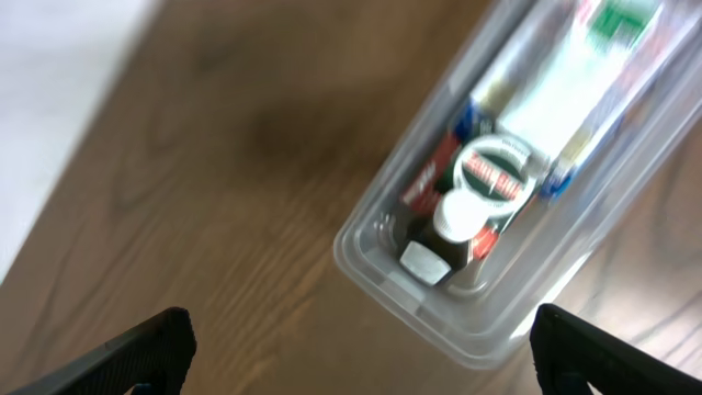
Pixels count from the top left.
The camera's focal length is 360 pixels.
In this picture, how far from the camera is the surface at <491, 121>? In cm, please. Number only.
Answer:
27.8
Could you check if the surface at <90, 225> is closer to the camera than 20 centimetres? Yes or no?
Answer:
No
Distance between the surface at <90, 225> and the surface at <631, 232> please
In cm, please. Number only.
Answer:
57.1
Estimate the distance between the camera and the surface at <421, 350>. In cm, please. Number only.
Answer:
33.2
Now find how far the surface at <120, 194> is from the surface at <591, 218>. In cm, please. Number only.
Answer:
49.8
